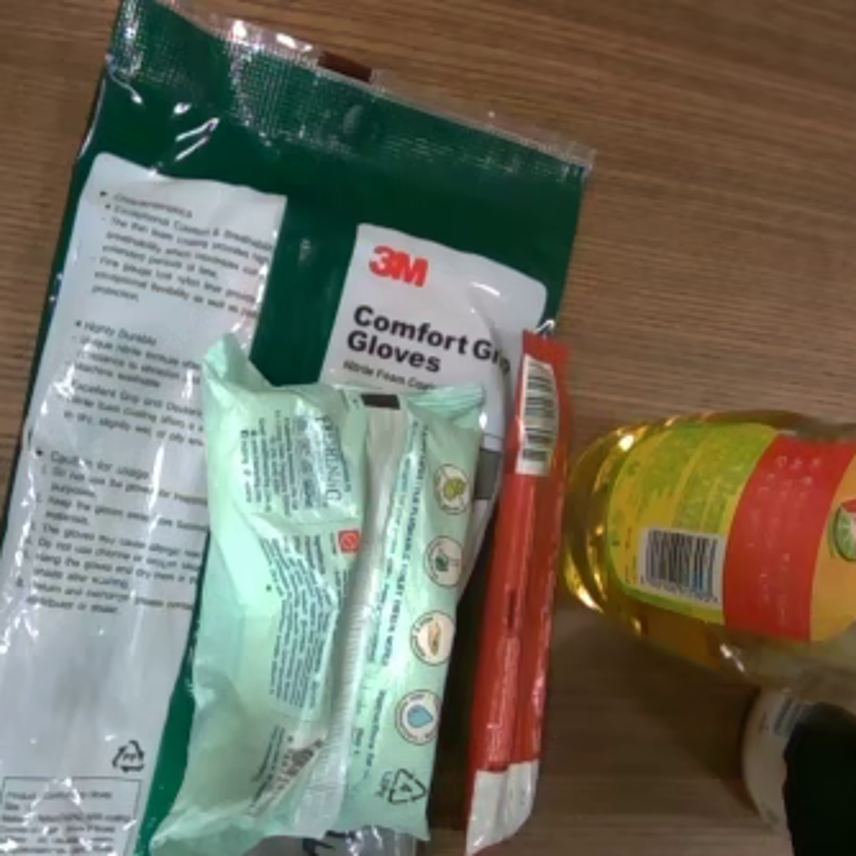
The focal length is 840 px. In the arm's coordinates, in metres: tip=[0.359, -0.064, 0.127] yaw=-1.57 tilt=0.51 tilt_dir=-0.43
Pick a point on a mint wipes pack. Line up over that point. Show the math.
Mint wipes pack: at (342, 462)
Going straight down, the gripper lands at: (249, 607)
Gap right in the picture ≈ 0.020 m
Gap up in the picture ≈ 0.034 m
Picture right, in the arm's axes = (cos(yaw), sin(yaw)) = (cos(-1.57), sin(-1.57)) = (0.001, -1.000)
Picture up, in the arm's axes = (-sin(yaw), cos(yaw)) = (1.000, 0.001)
Move = gap right × picture right + gap up × picture up = 0.020 × (0.001, -1.000) + 0.034 × (1.000, 0.001) = (0.034, -0.020) m
New position = tip + move = (0.359, -0.064) + (0.034, -0.020) = (0.393, -0.084) m
Distance to move = √(0.034² + (-0.020)²) = 0.039 m
Lined up before moving (within 0.02 m)? 0.039 ≥ 0.02, so no
